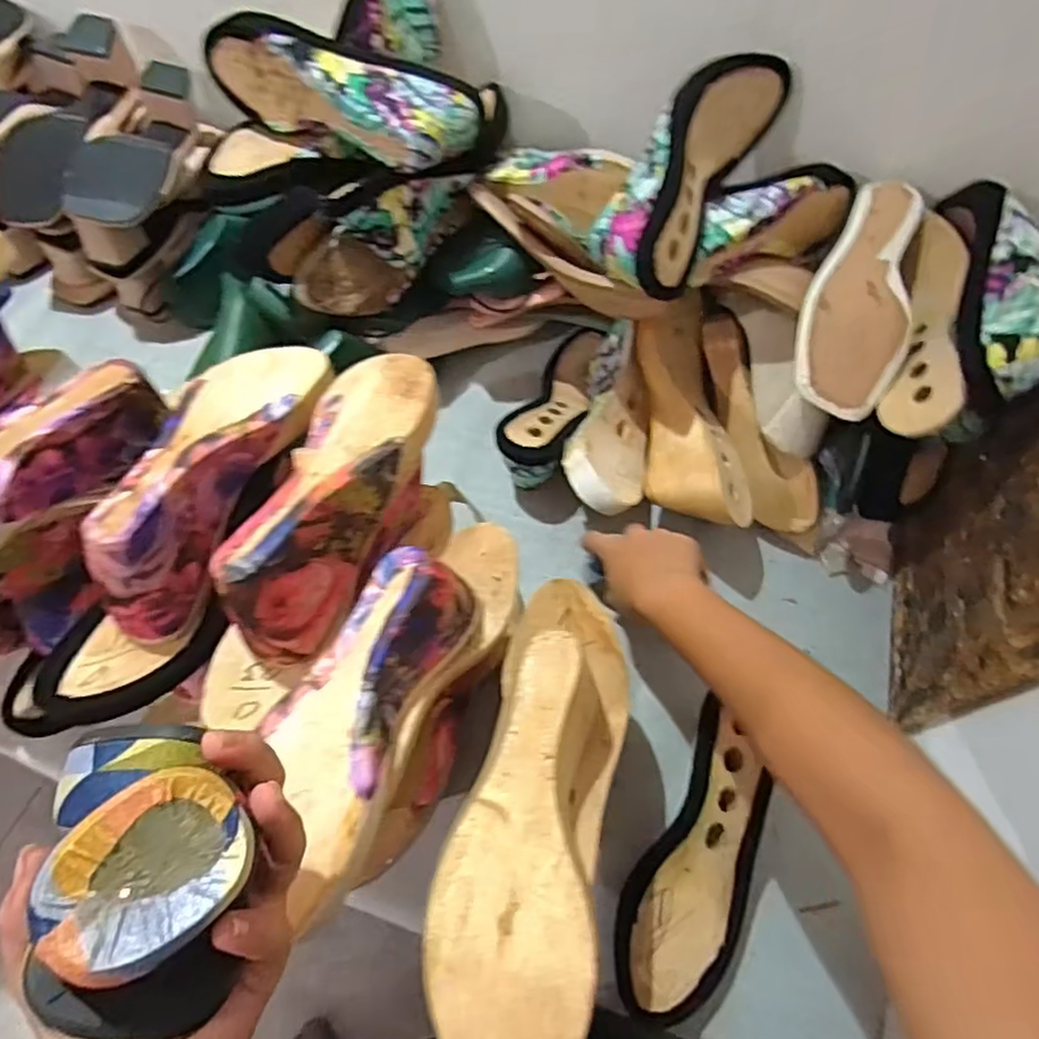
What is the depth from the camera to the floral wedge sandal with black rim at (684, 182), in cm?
53.7
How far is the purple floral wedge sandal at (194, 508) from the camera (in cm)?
46.9
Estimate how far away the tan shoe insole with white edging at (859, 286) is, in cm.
56.0
